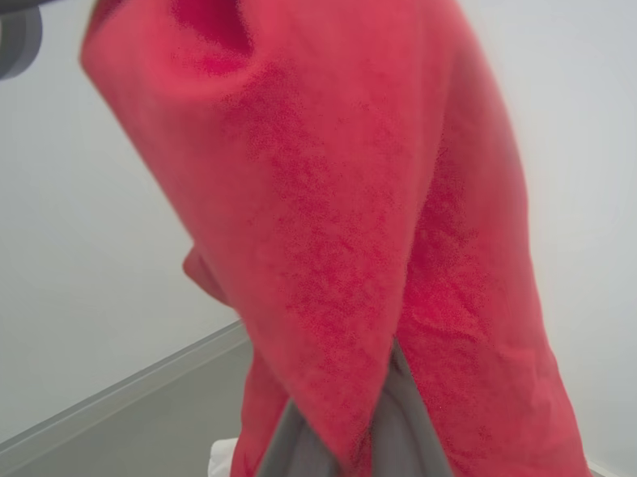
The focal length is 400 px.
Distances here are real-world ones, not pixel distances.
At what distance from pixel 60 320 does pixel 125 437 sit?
0.762 feet

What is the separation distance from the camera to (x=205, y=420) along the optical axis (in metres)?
0.73

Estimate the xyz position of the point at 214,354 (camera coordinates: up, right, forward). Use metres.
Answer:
(-0.257, -0.230, 0.892)

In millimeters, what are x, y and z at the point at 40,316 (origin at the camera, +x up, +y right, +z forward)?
(-122, -432, 641)

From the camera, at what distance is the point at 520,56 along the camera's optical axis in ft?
1.43

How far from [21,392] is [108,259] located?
0.25 meters

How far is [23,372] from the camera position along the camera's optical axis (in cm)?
64.9

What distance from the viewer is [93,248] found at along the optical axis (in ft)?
2.17

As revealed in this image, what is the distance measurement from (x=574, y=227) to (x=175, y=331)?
721 mm

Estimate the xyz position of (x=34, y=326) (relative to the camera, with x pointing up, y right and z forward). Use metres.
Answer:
(-0.137, -0.441, 0.640)

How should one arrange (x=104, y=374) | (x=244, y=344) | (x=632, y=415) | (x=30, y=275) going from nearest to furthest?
(x=632, y=415) → (x=30, y=275) → (x=104, y=374) → (x=244, y=344)

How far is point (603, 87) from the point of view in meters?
0.39

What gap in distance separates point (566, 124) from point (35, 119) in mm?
674

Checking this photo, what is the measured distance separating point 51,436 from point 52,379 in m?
0.11

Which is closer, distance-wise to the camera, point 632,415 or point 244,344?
point 632,415

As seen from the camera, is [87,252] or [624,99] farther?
[87,252]

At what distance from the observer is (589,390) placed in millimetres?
501

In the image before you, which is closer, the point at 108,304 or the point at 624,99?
the point at 624,99

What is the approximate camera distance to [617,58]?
1.230ft

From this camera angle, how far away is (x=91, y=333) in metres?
0.70

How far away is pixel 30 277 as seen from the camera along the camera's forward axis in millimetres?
615

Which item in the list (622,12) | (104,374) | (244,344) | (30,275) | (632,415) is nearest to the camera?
(622,12)

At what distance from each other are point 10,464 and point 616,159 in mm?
968
